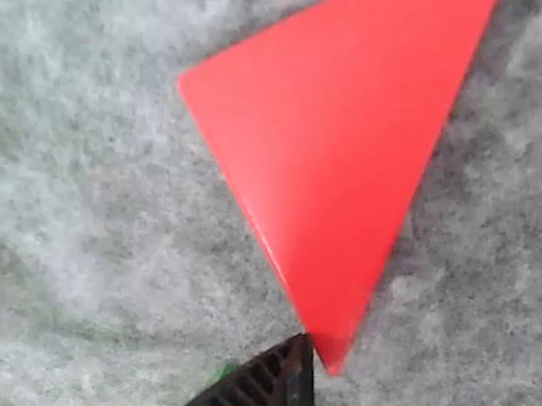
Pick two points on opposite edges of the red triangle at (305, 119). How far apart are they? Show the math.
Actual size ~ 4.7 cm
Edges: (189, 70), (423, 169)
Apparent size = sqrt((423 - 189)**2 + (169 - 70)**2) = 254 px
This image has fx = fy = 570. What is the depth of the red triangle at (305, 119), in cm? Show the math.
Depth = focal length * actual size / apparent size = 570 * 4.7 / 254 = 10.5 cm
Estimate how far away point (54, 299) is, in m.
0.130
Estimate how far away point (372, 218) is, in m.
0.113
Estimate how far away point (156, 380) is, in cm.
13.7
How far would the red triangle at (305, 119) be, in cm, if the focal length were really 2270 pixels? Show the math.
Depth = focal length * actual size / apparent size = 2270 * 4.7 / 254 = 42.0 cm
